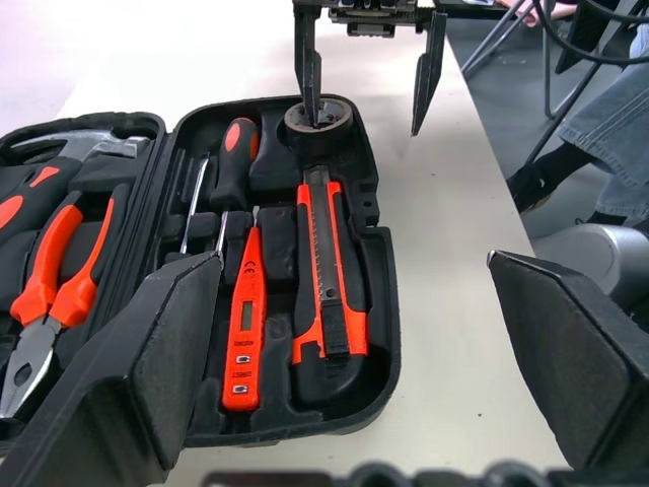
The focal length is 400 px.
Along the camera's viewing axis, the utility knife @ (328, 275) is two hundred thirteen millimetres out.
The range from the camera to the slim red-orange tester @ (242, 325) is one hundred ninety-nine millimetres.
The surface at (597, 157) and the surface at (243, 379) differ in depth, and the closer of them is the surface at (243, 379).
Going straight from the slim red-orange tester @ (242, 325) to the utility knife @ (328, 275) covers fifty millimetres.
